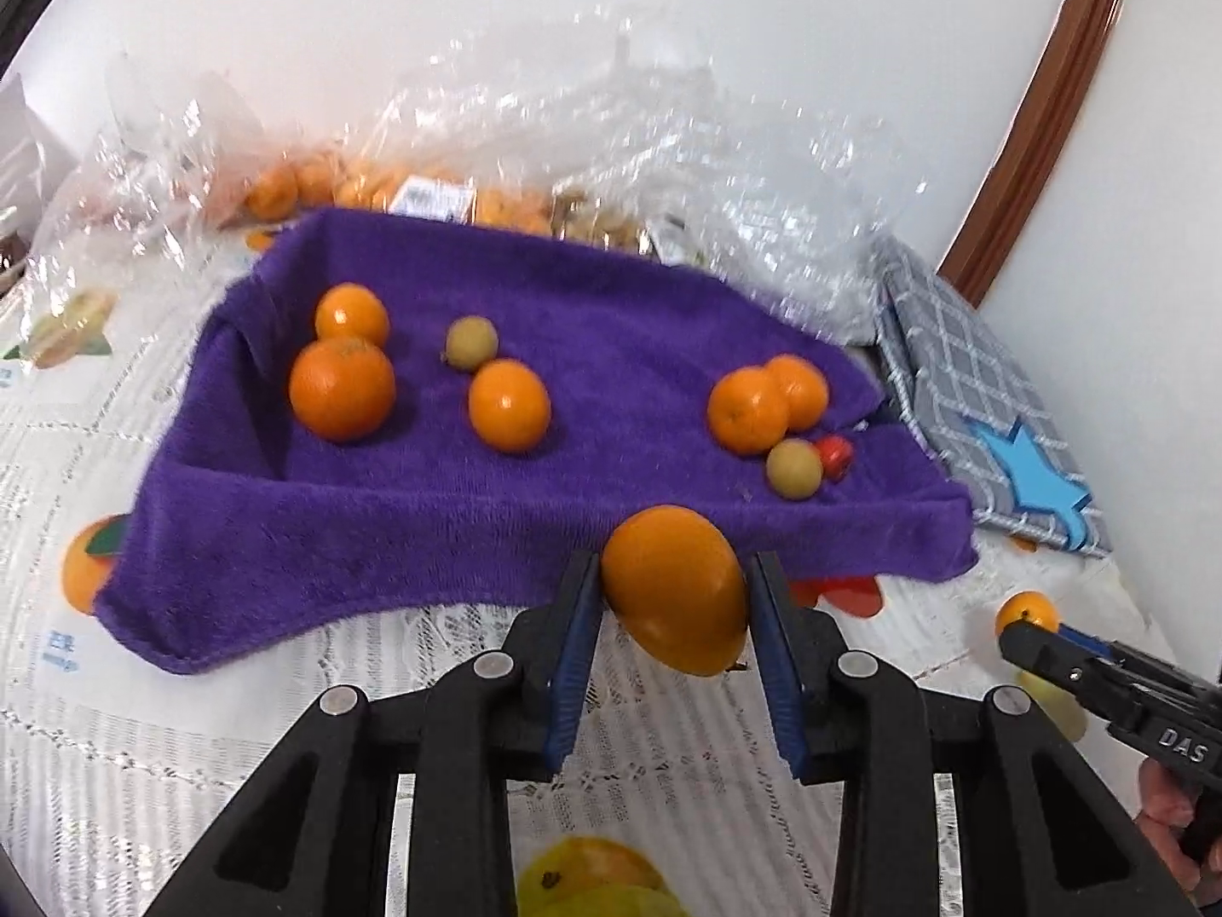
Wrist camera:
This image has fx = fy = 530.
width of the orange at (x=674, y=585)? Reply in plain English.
The orange at (x=674, y=585) has a width of 2.9 centimetres.
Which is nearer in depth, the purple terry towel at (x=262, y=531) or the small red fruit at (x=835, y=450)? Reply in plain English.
Measured from the camera, the closer of the purple terry towel at (x=262, y=531) and the small red fruit at (x=835, y=450) is the purple terry towel.
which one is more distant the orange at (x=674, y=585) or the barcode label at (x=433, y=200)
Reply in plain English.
Looking at the orange at (x=674, y=585) and the barcode label at (x=433, y=200), the one further back is the barcode label.
